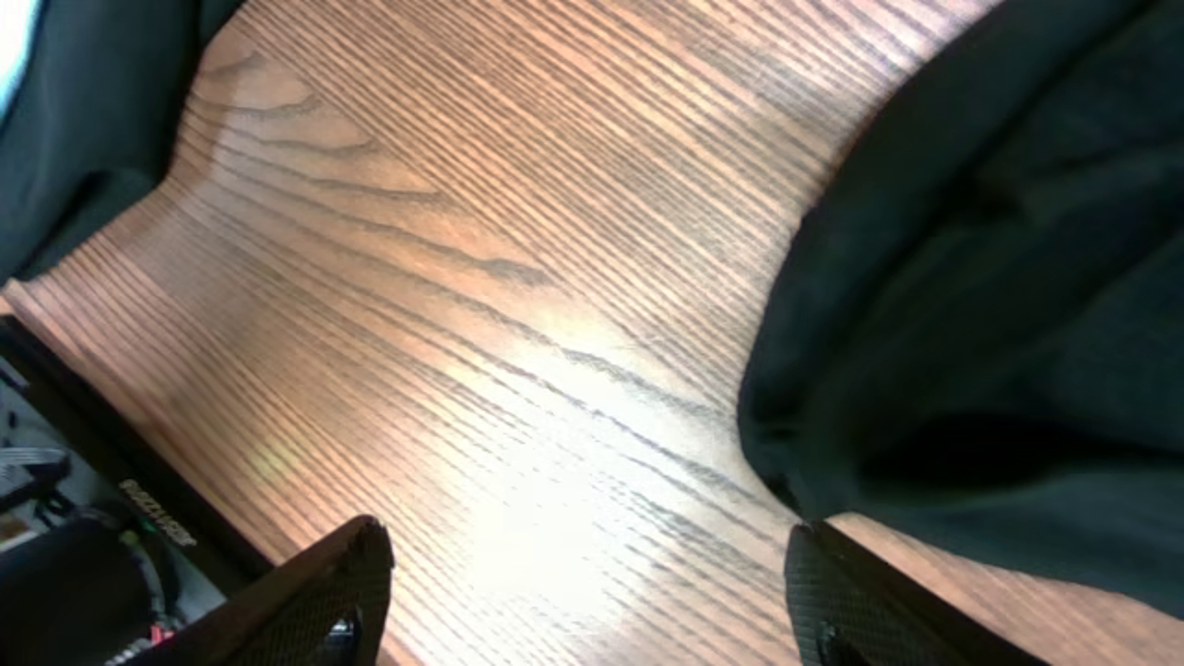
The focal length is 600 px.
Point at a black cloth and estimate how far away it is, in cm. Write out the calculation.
Position in the image: (964, 387)
Edges: (961, 37), (961, 552)
Size in pixels = 552 - 37 = 515 px
Real size ~ 14.0 cm
Distance from the camera = focal length * real size / size in pixels = 600 * 14.0 / 515 = 16.3 cm
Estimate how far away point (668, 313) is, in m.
0.191
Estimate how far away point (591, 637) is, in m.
0.228
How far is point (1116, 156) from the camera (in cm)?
14.2
